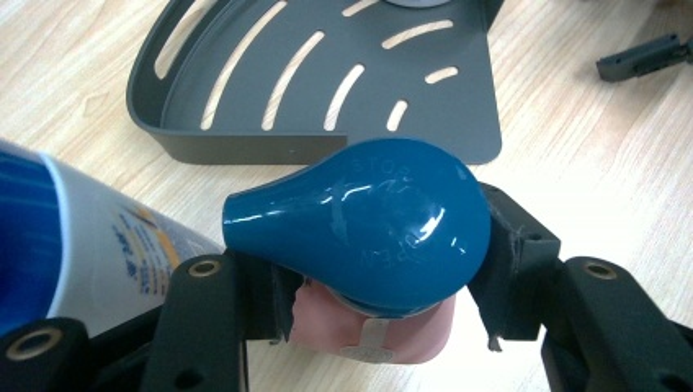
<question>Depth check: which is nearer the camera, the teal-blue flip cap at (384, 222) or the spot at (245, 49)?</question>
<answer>the teal-blue flip cap at (384, 222)</answer>
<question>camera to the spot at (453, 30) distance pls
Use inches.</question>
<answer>approx. 10.1 in</answer>
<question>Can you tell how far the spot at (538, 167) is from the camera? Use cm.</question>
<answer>approx. 22.6 cm</answer>
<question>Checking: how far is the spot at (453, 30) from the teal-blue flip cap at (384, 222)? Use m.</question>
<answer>approx. 0.230 m</answer>
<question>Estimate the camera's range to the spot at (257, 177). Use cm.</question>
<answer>approx. 22.3 cm</answer>
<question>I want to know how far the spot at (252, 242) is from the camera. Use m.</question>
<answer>approx. 0.080 m</answer>
